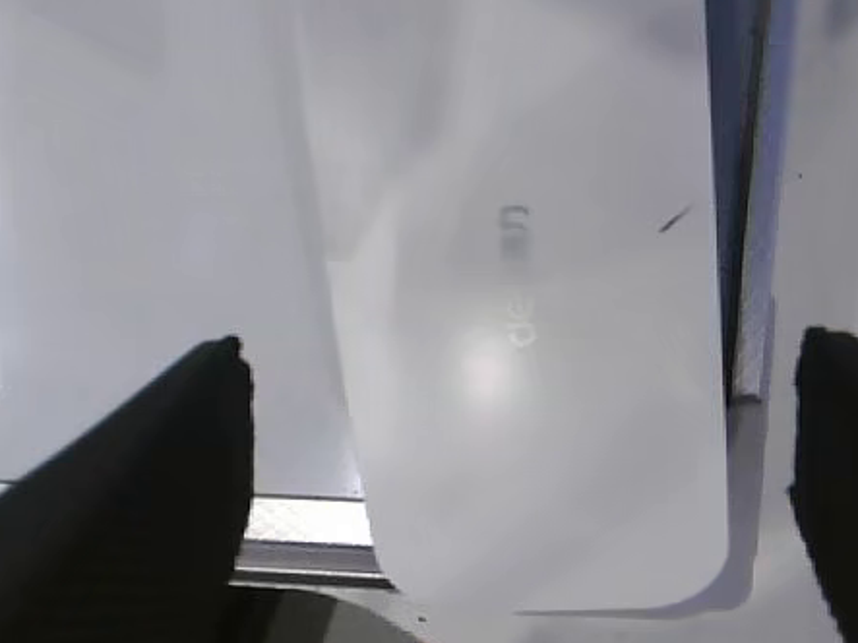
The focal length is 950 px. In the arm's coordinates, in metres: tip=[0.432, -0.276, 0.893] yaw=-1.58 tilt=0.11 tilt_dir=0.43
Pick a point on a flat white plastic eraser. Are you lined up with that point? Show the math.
Flat white plastic eraser: pixel (514, 212)
Spot straight below the gripper: (525, 277)
Error right in the picture ≈ -0.002 m
Error up in the picture ≈ 0.011 m
Picture right, in the arm's axes = (cos(yaw), sin(yaw)) = (cos(-1.58), sin(-1.58)) = (-0.009, -1.000)
Picture up, in the arm's axes = (-sin(yaw), cos(yaw)) = (1.000, -0.009)
Move = error right * picture right + error up * picture up = -0.002 * (-0.009, -1.000) + 0.011 * (1.000, -0.009) = (0.011, 0.002) m
New position = tip + move = (0.432, -0.276) + (0.011, 0.002) = (0.443, -0.274) m
Distance to move = sqrt(0.011^2 + 0.002^2) = 0.011 m
Lined up (within 0.02 m)? 0.011 < 0.02, so yes
